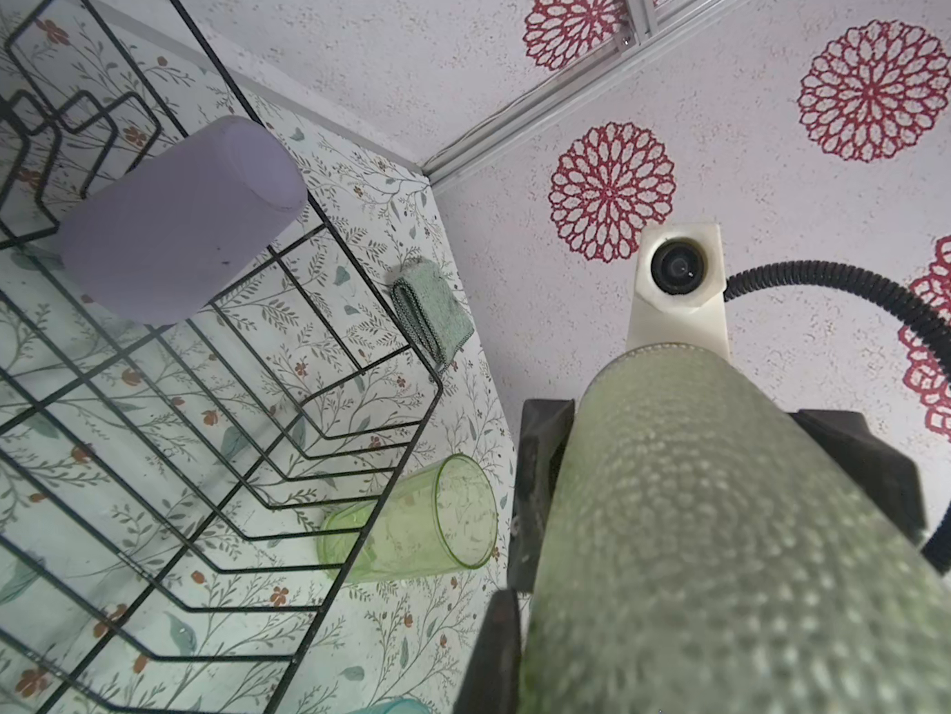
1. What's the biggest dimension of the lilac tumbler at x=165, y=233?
14 cm.
